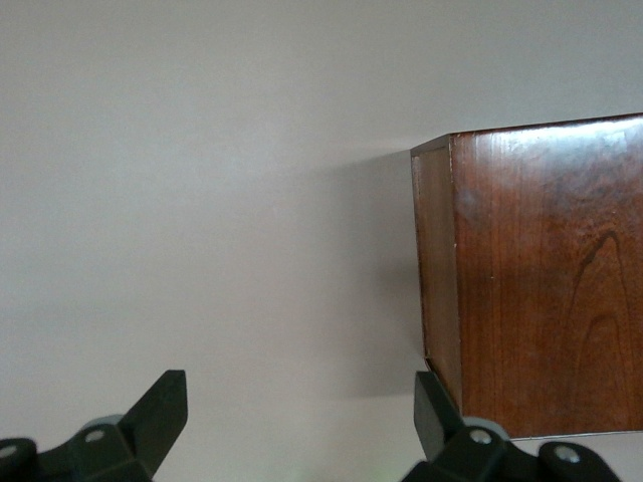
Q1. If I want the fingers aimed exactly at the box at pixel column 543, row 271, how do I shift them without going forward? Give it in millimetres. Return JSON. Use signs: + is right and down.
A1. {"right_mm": 238, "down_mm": -14}

